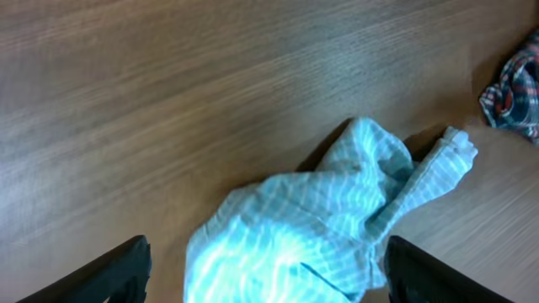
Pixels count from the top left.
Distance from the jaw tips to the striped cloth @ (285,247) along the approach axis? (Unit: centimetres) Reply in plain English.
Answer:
The striped cloth @ (285,247) is 8.1 centimetres ahead.
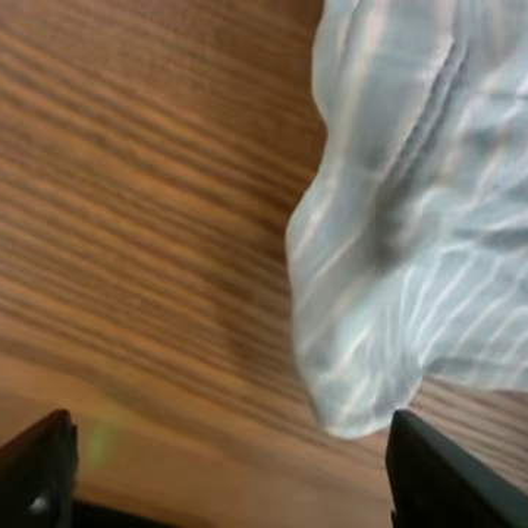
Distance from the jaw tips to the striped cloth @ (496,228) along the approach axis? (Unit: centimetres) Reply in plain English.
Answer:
The striped cloth is 4.4 centimetres ahead.
